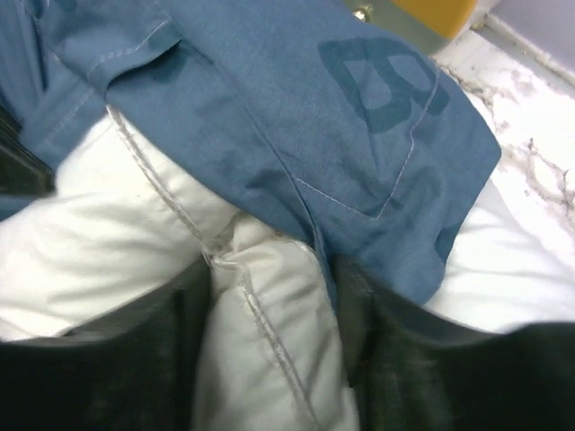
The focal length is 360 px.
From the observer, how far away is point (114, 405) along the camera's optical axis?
0.06m

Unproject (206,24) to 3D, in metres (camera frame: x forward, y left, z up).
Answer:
(0.124, 0.029, 0.068)

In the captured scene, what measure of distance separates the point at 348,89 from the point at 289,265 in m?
0.07

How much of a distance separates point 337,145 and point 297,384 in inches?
3.41

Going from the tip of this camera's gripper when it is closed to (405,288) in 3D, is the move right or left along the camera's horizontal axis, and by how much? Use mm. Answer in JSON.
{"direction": "right", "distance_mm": 48}

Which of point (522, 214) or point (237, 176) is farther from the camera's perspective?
point (522, 214)

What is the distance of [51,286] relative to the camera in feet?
0.42

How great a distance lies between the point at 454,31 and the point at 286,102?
310 mm

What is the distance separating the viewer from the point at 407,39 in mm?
393

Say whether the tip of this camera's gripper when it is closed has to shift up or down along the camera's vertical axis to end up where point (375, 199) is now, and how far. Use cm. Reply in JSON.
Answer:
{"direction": "up", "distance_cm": 2.5}

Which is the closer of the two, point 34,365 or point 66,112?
point 34,365

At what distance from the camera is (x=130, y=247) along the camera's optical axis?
131 millimetres

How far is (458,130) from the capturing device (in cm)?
14.9

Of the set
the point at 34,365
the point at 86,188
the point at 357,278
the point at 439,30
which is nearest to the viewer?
the point at 34,365

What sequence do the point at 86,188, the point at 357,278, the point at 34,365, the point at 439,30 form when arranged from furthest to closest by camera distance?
the point at 439,30 > the point at 86,188 > the point at 357,278 > the point at 34,365

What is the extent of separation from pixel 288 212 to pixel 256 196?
13 millimetres

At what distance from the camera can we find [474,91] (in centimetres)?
44.3

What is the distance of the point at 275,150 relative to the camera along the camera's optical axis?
0.12 meters

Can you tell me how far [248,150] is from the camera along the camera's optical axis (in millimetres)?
124

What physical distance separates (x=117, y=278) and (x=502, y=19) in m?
0.57

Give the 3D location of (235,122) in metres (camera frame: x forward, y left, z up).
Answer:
(0.124, 0.019, 0.033)

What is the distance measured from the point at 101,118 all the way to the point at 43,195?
0.04m

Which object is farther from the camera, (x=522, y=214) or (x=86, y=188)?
(x=522, y=214)

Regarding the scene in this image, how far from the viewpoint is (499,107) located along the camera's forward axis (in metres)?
0.43

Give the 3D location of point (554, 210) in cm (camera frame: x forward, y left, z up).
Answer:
(39.0, -29.6, 0.7)

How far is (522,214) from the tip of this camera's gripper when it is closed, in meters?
0.36

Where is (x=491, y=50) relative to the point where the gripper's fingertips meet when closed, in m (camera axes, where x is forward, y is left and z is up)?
(0.309, -0.273, 0.237)
